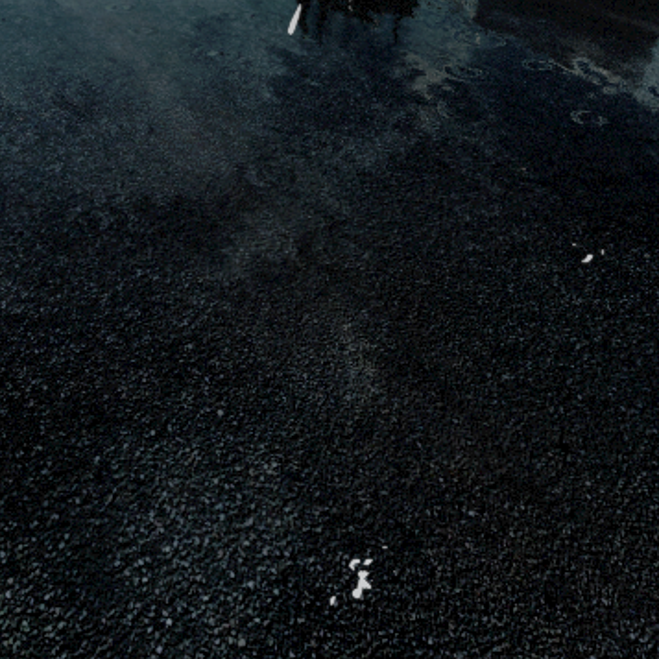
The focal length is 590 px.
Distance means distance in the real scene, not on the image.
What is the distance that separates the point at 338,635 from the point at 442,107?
261 cm

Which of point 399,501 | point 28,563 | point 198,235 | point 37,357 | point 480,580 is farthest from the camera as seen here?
point 198,235

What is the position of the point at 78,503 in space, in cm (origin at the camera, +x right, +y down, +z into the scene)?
(-56, 38, 131)

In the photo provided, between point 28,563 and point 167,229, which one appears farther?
point 167,229

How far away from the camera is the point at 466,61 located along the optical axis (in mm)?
3617

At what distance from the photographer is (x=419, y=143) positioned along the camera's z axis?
9.03ft

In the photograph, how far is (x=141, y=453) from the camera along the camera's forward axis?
1.42 meters

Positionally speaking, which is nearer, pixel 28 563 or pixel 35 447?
pixel 28 563

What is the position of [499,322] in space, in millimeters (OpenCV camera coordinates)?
(510, -36, 1917)

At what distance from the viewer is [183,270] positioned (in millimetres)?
1907

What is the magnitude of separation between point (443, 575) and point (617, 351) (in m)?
0.94

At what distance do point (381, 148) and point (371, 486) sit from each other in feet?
5.62

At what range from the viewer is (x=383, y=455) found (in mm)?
1514

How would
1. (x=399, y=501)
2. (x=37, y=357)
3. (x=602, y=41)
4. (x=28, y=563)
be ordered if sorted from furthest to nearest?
1. (x=602, y=41)
2. (x=37, y=357)
3. (x=399, y=501)
4. (x=28, y=563)

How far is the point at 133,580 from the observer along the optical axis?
1.22m

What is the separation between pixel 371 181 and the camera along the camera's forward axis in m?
2.45

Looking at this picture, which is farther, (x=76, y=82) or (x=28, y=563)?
(x=76, y=82)

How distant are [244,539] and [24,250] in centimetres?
125

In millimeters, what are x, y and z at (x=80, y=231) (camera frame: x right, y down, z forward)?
(-892, -351, 1987)

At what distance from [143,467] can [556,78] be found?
3.31 meters

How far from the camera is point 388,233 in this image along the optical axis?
2.19 metres

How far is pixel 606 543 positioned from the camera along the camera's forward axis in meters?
1.44

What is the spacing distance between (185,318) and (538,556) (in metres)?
1.07
